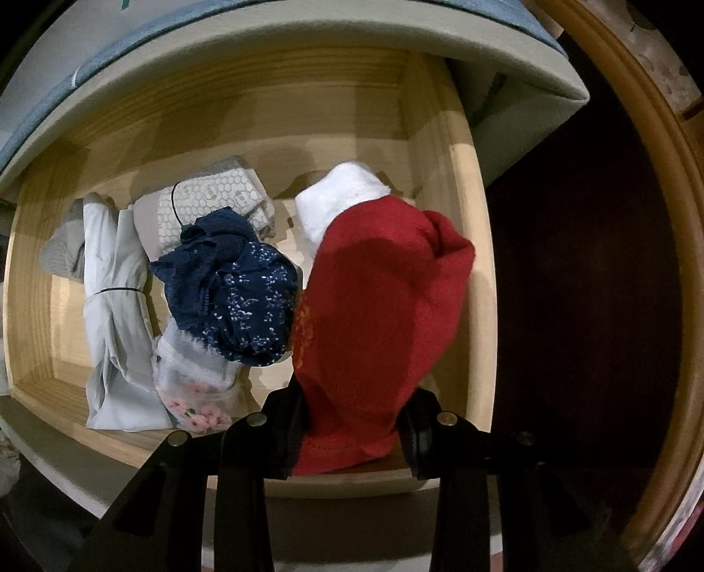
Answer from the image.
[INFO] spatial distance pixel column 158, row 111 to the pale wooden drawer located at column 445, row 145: 26.7 cm
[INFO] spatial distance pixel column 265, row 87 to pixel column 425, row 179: 16.9 cm
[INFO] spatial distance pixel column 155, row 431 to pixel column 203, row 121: 25.2 cm
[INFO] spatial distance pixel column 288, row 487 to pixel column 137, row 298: 15.0 cm
